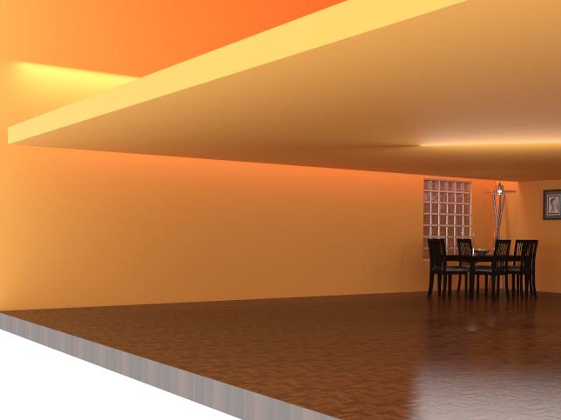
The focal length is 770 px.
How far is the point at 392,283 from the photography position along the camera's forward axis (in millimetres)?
11323

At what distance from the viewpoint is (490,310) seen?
28.9 feet

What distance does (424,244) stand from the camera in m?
11.7

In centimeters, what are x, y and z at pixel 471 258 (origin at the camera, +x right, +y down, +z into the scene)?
(253, 65, 1027)

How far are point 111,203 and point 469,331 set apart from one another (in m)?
4.29

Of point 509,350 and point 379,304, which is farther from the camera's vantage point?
point 379,304

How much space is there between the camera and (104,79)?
880cm

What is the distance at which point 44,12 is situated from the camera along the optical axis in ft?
27.6

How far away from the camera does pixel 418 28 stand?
3325 millimetres

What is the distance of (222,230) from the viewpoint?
9657 mm

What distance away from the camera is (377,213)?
11178 millimetres

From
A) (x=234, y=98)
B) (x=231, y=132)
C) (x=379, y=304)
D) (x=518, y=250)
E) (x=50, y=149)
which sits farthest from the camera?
(x=518, y=250)

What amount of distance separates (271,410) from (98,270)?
5.22 metres

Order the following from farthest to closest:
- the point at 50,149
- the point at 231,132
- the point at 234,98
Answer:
the point at 50,149
the point at 231,132
the point at 234,98

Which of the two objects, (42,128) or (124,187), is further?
(124,187)

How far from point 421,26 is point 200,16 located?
21.8 ft

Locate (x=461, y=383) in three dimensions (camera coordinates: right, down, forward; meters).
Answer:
(1.02, 0.98, 4.33)

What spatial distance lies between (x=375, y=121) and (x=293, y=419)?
291cm

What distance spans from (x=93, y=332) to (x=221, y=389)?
2.42 metres

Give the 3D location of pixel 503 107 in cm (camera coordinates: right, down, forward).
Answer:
(152, -70, 531)

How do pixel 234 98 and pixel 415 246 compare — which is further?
pixel 415 246

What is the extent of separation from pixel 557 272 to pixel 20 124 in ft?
26.7

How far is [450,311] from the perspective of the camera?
854cm
